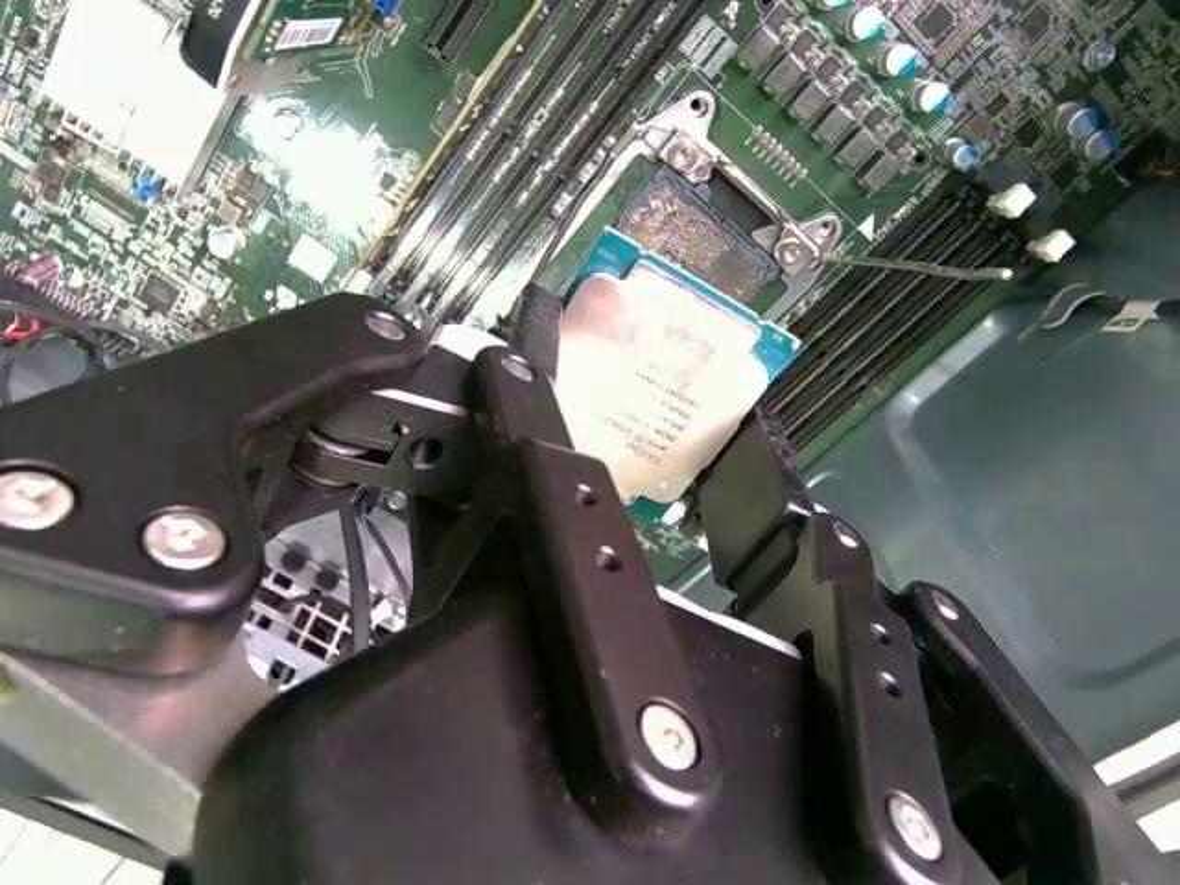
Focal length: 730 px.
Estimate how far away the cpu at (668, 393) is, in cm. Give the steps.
Real span ≈ 4.4 cm
Endpoints: (557, 322), (731, 434)
Apparent span = sqrt((731 - 557)^2 + (434 - 322)^2) = 207 px
Distance = focal length * real span / apparent span = 730 * 4.4 / 207 = 15.5 cm
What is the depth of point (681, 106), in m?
0.213
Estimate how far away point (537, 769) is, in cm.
6.3
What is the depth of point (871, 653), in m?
0.091
